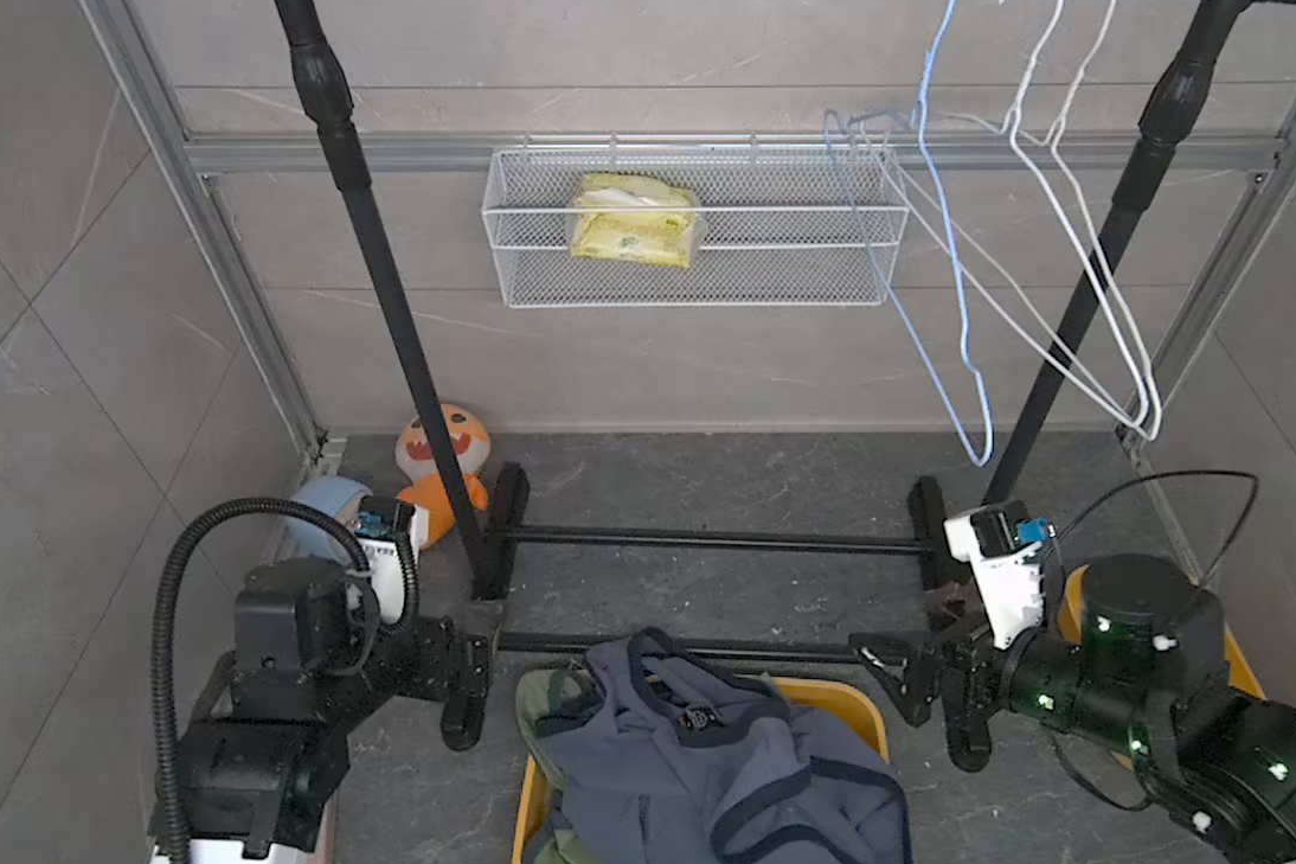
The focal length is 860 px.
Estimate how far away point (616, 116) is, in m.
0.922
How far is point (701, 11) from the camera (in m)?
0.837
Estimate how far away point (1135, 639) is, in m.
0.480
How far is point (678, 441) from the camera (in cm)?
121.9
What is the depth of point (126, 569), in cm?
87.8
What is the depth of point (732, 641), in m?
1.022
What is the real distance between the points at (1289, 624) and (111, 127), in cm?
135.8
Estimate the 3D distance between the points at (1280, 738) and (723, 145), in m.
0.729
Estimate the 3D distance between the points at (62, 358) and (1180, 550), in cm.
131.3
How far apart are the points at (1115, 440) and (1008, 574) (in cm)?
83.1
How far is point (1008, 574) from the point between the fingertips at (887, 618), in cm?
12.1
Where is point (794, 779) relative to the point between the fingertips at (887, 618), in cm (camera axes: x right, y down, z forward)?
-6.8, 13.5, 3.4
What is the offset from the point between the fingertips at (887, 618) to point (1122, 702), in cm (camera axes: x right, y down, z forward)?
10.5, 3.1, -14.8
